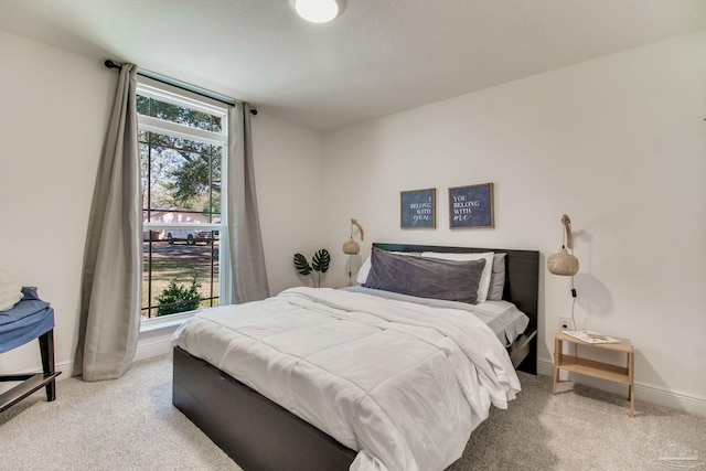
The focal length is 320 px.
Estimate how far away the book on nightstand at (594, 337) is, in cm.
224.8
